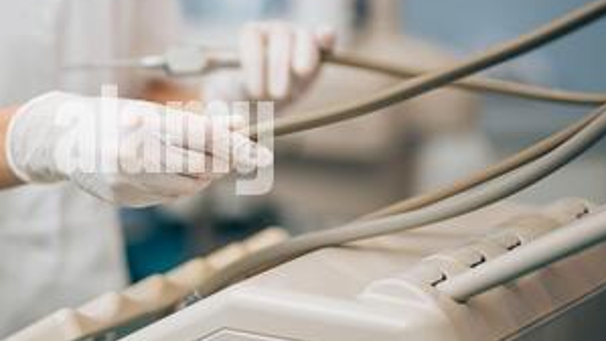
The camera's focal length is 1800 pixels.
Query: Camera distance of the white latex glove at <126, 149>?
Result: 128 centimetres or so.
